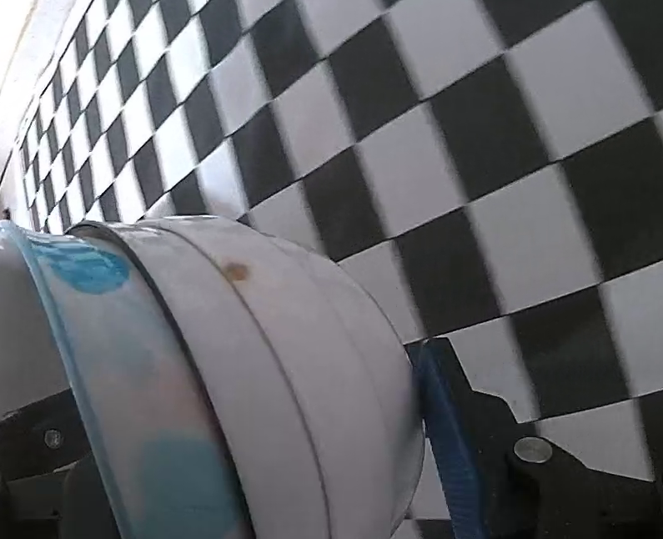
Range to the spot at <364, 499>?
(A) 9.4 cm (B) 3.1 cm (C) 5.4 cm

A

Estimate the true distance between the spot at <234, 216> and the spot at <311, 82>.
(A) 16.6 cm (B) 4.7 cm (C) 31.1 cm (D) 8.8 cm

D

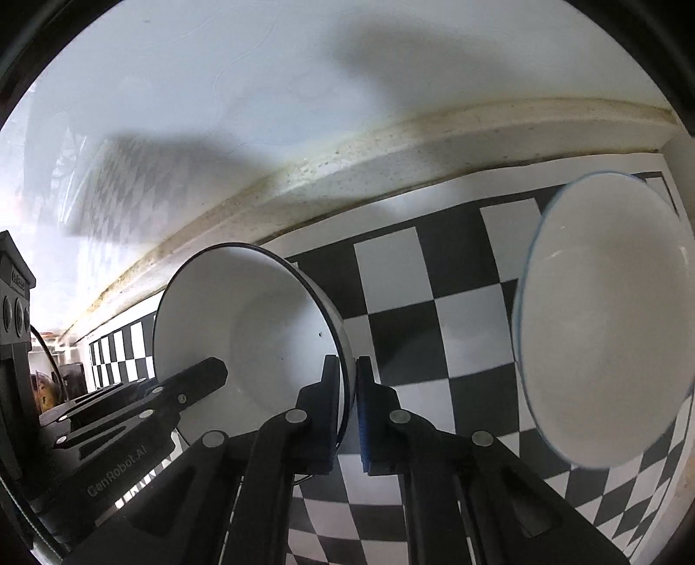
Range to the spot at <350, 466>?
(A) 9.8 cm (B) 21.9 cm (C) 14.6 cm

C

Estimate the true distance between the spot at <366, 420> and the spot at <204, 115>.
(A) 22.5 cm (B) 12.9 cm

B

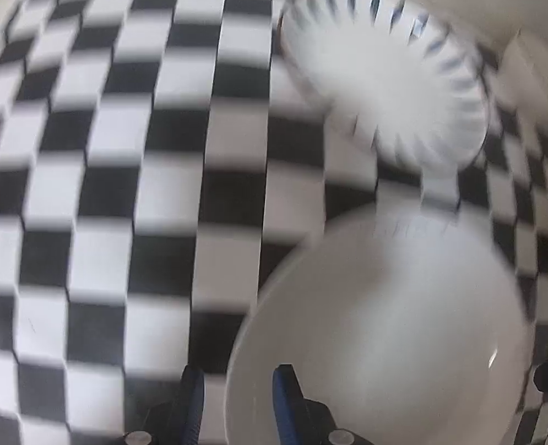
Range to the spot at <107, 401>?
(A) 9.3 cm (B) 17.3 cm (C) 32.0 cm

B

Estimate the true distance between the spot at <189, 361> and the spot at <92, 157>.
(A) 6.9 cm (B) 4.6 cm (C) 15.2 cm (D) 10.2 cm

C

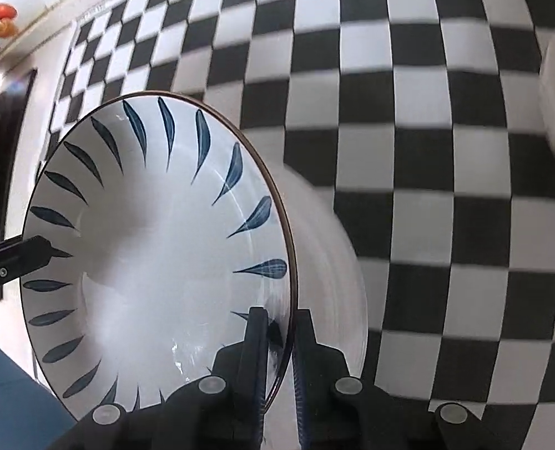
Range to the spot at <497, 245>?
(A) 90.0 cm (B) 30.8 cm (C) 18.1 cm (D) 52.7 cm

C

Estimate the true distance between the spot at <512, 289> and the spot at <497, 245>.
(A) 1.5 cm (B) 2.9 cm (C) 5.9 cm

B

